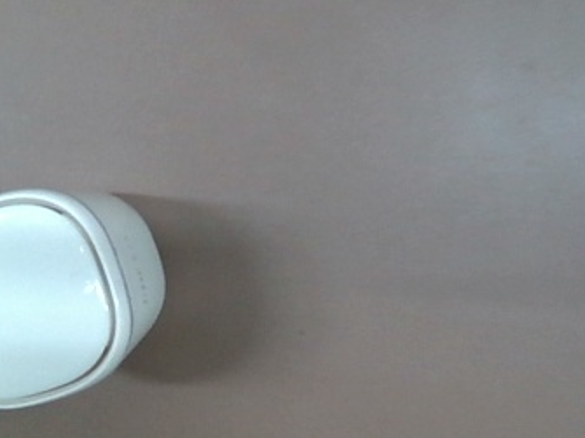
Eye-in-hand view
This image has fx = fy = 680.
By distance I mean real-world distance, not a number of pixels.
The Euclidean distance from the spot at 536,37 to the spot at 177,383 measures 388 mm.
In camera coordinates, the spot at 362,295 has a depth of 530 mm.
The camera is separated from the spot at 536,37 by 505 mm.
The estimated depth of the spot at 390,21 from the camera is 510 mm.
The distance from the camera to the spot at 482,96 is 511 mm.
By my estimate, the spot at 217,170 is 527 mm from the camera.
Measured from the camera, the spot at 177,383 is 544 mm away.
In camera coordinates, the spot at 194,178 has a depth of 529 mm.
